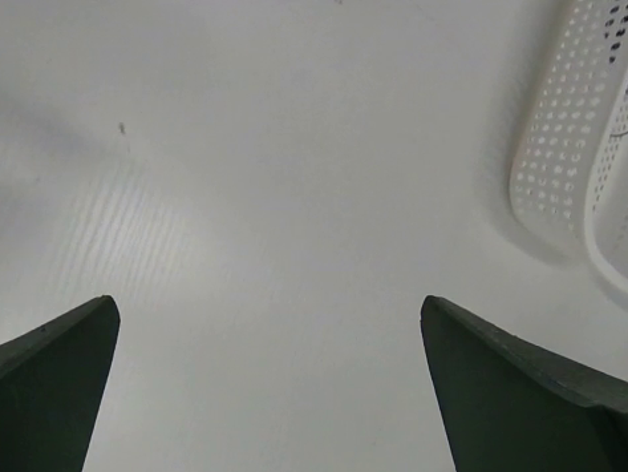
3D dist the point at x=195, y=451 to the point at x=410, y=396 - 8 in
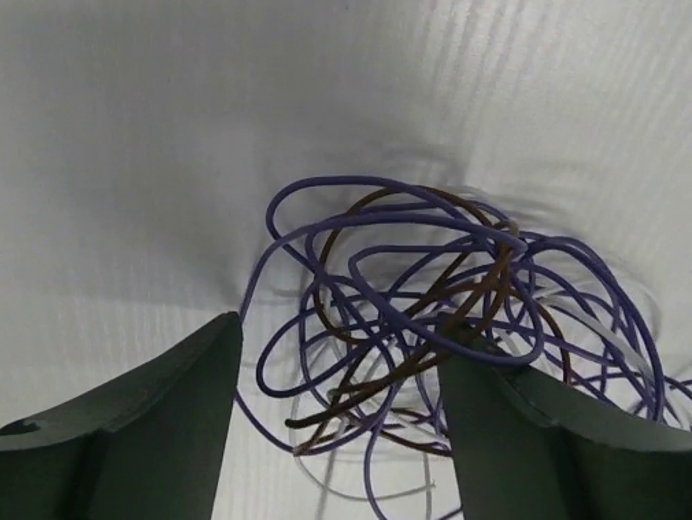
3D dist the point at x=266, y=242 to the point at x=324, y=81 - 2 in
